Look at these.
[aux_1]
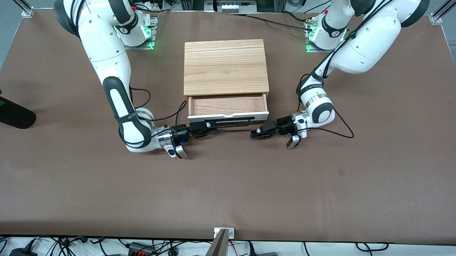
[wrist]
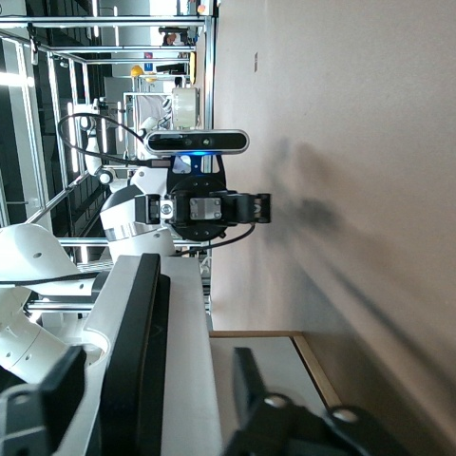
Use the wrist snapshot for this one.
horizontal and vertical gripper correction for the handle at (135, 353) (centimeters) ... left: 1.2, up: 0.1
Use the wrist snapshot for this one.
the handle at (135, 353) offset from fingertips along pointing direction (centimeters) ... 0.8
